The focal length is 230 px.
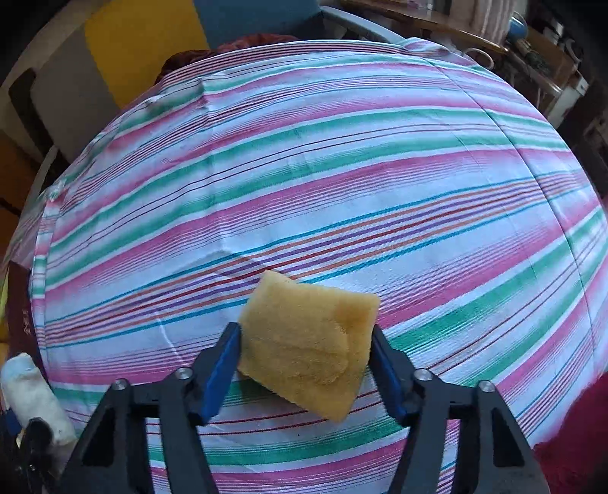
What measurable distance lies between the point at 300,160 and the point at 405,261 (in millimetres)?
106

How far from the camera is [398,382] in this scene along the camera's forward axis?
7.0 centimetres

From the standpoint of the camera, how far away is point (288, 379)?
0.308 feet

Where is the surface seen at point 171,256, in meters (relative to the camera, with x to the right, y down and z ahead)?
(-0.096, -0.007, 0.151)

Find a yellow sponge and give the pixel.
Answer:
(308, 338)

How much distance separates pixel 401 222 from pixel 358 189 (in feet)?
0.123

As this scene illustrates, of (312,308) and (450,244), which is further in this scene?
(450,244)

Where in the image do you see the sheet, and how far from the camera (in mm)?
(342, 171), 159 mm

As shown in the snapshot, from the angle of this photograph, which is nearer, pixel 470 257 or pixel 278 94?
pixel 470 257

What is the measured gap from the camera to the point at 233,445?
107mm

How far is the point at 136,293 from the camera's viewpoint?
0.145 meters

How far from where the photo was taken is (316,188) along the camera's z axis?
157 mm

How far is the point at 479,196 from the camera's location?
143 millimetres

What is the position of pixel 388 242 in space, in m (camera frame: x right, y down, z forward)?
(0.054, -0.015, 0.140)

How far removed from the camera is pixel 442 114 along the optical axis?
174 millimetres

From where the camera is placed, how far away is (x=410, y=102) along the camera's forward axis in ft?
0.595

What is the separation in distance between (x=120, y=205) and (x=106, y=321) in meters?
0.114

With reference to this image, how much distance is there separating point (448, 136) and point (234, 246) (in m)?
0.214

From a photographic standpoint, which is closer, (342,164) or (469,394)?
(469,394)
